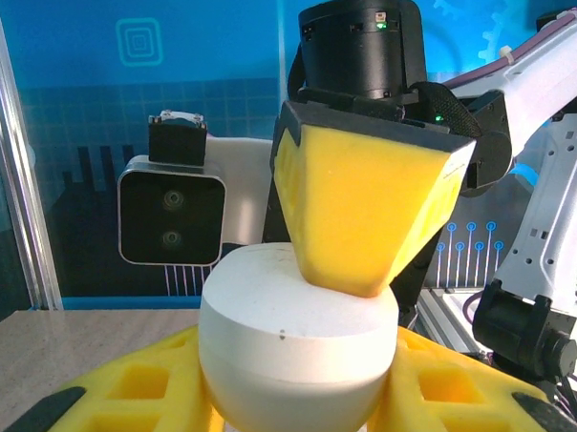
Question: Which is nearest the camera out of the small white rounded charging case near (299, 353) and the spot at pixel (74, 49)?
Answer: The small white rounded charging case near (299, 353).

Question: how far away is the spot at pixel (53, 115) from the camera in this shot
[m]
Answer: 0.675m.

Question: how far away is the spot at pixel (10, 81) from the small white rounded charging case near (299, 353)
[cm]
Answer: 81.2cm.

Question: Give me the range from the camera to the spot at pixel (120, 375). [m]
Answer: 0.067m.

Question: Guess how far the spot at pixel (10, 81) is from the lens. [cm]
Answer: 65.2cm.

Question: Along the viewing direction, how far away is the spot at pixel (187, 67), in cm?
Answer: 64.5cm.

